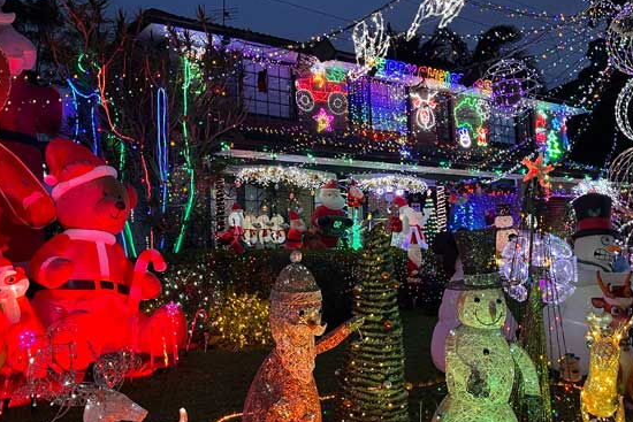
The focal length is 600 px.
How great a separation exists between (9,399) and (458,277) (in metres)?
4.51

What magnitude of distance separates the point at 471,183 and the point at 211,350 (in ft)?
41.1

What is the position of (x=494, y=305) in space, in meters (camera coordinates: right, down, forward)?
(1.04, 0.55, 3.55)

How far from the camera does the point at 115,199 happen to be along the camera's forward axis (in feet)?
20.7

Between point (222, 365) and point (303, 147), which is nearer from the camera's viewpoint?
point (222, 365)

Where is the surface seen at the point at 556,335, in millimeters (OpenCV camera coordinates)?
(2563, 1332, 6502)

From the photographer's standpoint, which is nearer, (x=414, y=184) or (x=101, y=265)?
(x=101, y=265)

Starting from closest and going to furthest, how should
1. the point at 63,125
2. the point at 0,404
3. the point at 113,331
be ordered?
the point at 0,404 → the point at 113,331 → the point at 63,125

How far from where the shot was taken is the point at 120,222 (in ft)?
21.2

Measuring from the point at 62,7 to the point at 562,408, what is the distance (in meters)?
8.41

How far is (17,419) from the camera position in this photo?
5053 mm

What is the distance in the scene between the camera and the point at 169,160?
9.92 m

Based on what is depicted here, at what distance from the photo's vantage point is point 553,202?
6.33 meters

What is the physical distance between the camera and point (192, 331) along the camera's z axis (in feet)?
25.8

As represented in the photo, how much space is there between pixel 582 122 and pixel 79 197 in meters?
24.5

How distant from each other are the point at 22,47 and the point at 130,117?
8.40 feet

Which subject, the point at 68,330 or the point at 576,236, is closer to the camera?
the point at 68,330

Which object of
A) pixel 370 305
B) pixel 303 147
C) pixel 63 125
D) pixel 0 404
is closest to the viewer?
pixel 370 305

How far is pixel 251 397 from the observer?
3382 millimetres

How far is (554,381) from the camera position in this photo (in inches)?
237

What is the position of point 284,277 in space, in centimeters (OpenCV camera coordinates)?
(-18, 39, 344)

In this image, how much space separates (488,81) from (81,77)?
14.8 meters

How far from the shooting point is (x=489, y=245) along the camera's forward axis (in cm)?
394
